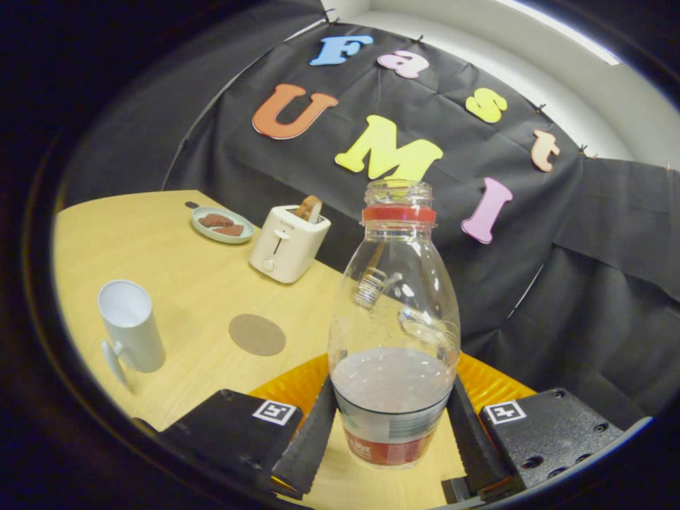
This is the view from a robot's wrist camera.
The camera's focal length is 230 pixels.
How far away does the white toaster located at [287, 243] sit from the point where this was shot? 49.0 centimetres
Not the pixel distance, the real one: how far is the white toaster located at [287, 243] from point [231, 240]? 20.8 centimetres
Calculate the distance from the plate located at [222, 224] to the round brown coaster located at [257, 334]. 45.8 centimetres
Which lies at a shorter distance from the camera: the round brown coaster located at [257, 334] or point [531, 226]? the round brown coaster located at [257, 334]
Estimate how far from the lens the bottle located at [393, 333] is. 7.8 centimetres
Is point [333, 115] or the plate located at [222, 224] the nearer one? the plate located at [222, 224]
